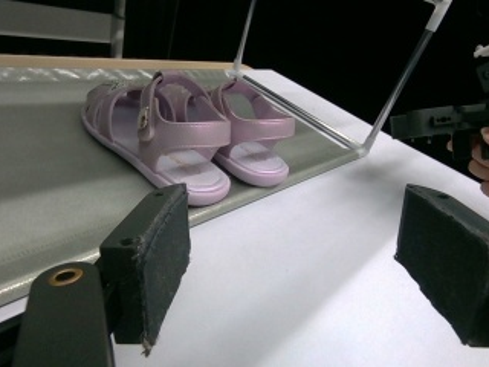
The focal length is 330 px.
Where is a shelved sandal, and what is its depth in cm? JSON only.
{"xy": [167, 144], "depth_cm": 22.5}
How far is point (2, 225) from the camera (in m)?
0.189
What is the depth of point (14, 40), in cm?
154.4
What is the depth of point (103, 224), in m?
0.212
